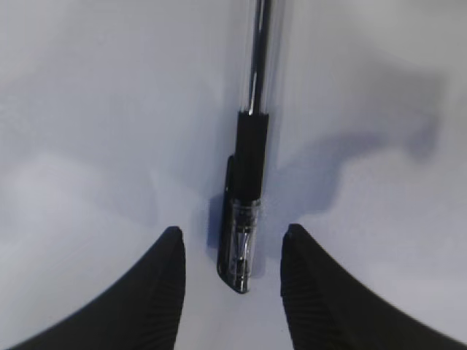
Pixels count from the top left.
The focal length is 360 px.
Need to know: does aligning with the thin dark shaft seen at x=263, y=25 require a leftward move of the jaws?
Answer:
nope
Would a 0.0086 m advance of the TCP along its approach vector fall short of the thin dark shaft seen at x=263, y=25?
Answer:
yep
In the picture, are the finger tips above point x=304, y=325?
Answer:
yep
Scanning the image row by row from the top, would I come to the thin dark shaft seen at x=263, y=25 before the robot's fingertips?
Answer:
yep
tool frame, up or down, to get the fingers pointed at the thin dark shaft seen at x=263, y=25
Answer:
up
